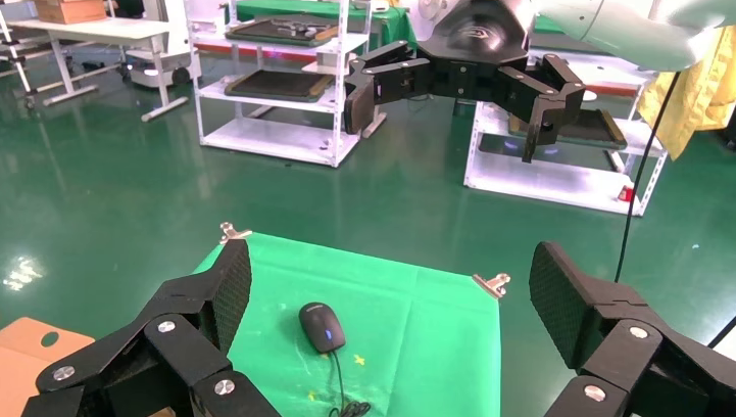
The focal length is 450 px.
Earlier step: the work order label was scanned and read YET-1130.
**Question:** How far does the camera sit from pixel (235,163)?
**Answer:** 2.46 metres

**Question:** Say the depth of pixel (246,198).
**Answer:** 2.15 metres

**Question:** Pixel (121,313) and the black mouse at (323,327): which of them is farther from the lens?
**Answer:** pixel (121,313)

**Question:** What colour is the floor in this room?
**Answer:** Dark green

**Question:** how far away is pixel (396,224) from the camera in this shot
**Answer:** 2.00 metres

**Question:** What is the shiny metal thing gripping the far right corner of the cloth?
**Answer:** A metal clip

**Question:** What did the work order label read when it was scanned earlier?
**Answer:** The work order label read YET-1130.

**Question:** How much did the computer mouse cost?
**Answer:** Can't tell from the photo

